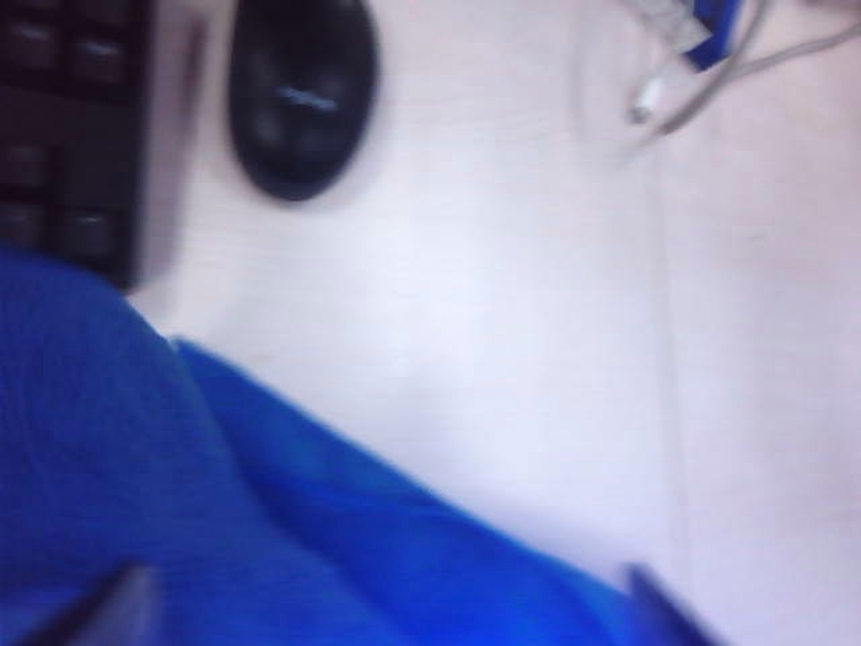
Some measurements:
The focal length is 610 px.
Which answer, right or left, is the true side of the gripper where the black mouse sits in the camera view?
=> left
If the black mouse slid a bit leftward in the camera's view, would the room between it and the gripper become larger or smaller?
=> larger
